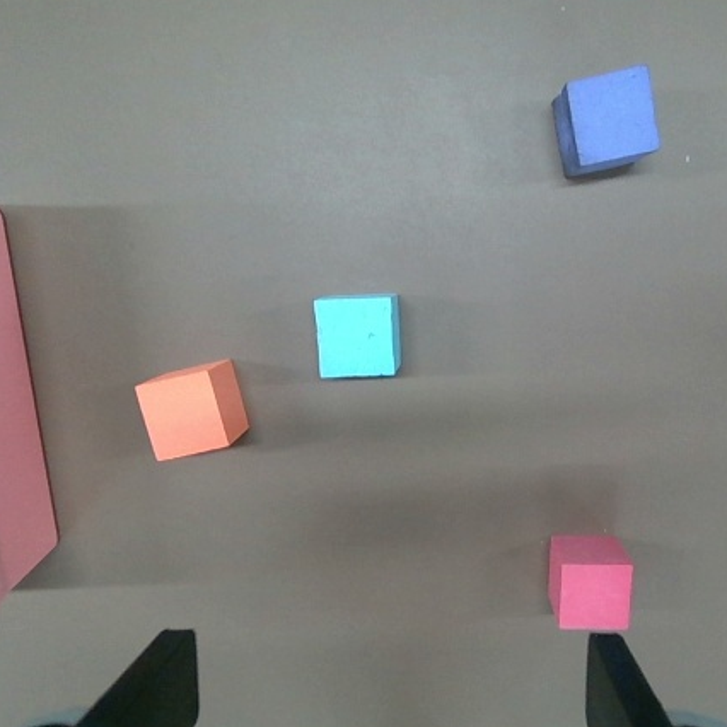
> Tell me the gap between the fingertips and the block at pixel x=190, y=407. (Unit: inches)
15.5 inches.
